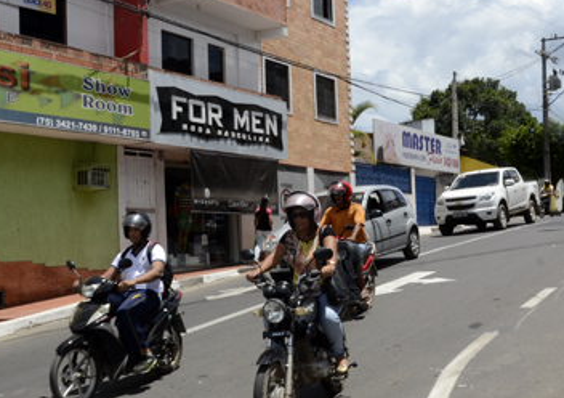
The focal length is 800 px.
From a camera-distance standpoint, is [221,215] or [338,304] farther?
[221,215]

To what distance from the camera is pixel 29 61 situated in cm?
1462

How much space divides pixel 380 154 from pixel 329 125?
6.30 m

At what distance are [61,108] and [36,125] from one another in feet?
2.54

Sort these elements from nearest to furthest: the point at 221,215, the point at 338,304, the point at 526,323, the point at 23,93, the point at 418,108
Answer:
the point at 338,304 → the point at 526,323 → the point at 23,93 → the point at 221,215 → the point at 418,108

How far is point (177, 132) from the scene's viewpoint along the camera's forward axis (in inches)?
718

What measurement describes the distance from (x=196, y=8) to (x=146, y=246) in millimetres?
14060

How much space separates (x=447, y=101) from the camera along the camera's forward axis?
59.7 meters

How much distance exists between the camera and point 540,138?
49950 millimetres

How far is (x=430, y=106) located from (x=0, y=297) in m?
49.2

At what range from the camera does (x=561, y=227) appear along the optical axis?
24.4 m

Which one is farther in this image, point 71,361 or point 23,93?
point 23,93

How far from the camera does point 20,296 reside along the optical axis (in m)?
15.3

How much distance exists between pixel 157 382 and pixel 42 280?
8875mm

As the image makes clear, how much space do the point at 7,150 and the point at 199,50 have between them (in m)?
7.26

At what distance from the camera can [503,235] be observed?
21943 millimetres

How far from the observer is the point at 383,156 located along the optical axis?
32295mm

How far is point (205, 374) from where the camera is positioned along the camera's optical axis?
7.93 metres

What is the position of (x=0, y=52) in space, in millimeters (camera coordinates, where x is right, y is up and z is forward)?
(-4983, 2598, 14024)

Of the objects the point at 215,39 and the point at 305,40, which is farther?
the point at 305,40

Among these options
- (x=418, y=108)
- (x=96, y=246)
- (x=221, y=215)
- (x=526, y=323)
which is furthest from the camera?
(x=418, y=108)

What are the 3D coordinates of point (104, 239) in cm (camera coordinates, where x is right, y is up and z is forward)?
(-394, -91, 1762)

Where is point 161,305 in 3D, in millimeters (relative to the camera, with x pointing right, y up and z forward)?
(-1196, -1052, 7833)
